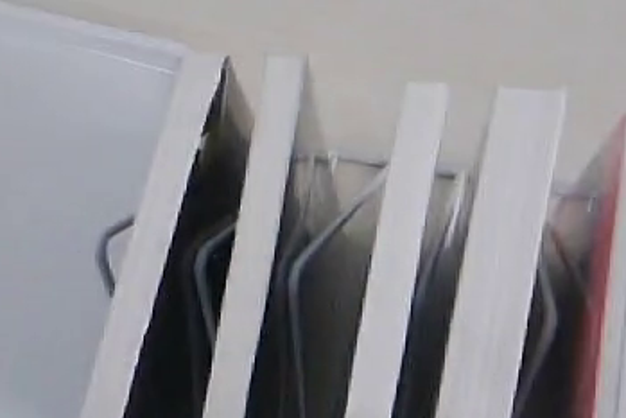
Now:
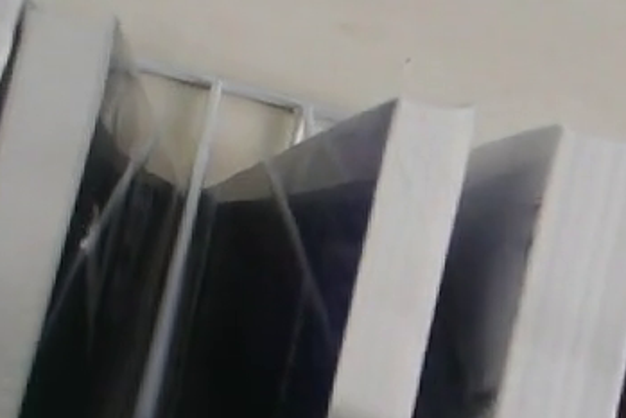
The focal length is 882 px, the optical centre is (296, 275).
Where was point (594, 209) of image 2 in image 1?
[517, 130]
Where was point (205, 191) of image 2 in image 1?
hidden
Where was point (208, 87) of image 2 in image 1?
[387, 168]
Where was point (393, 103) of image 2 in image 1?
[405, 90]
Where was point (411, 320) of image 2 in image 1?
[416, 196]
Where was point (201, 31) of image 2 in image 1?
[381, 131]
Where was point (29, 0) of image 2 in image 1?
[225, 63]
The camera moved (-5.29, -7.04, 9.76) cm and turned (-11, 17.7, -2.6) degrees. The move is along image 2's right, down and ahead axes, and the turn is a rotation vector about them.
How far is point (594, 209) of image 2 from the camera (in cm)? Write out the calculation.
In image 1: (517, 130)
Lens distortion: small
Without the rotation = (517, 130) rotated by (11, -17.7, 2.6) degrees = (254, -41)
Shift in x = 254 - 594 = -340 px
Pixels from centre = 254 - 296 = -42 px
Depth = (focal length · move right - pixels from centre · move ahead) / shift = (882 · (-5.29) - (-42) · 9.76) / (-340) = (-4665.78 - (-409.92)) / (-340) = -4255.86 / (-340) = 12.5 cm
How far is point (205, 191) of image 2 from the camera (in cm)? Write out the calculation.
In image 1: hidden, so can't triangulate
Depth by eye ≈ 32.4 cm
